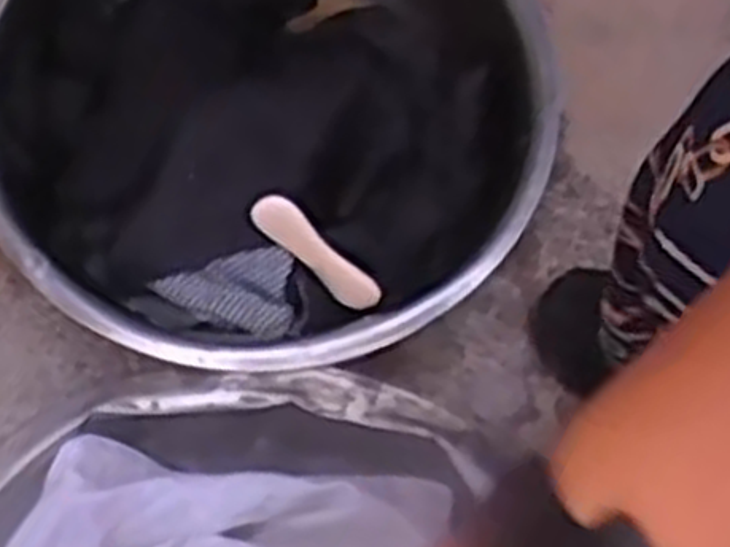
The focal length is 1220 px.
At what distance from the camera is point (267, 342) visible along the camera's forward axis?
2.165 feet

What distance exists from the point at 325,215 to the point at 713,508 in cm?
42.0

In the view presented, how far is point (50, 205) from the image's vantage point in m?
0.714

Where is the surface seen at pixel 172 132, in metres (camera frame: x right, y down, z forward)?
(-0.106, -0.077, 0.665)

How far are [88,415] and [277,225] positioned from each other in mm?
143

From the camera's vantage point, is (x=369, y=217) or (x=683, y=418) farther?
(x=369, y=217)

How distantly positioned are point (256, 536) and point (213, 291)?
13.5cm

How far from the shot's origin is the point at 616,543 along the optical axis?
26.3cm

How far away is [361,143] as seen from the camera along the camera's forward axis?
0.659 meters

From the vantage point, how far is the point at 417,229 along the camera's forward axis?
654 mm

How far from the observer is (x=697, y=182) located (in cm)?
33.7

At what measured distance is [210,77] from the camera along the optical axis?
67.1cm

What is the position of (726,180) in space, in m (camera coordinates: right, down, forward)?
(0.096, -0.025, 0.330)

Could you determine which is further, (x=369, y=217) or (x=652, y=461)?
(x=369, y=217)

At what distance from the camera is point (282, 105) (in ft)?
2.194

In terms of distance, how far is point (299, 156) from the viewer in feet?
2.186

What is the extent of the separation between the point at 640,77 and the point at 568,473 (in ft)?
1.970

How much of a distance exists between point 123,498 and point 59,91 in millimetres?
250

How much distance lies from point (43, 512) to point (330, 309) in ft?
0.607

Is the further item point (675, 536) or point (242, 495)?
point (242, 495)

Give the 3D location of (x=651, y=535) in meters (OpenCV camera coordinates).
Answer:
(0.061, 0.056, 0.264)
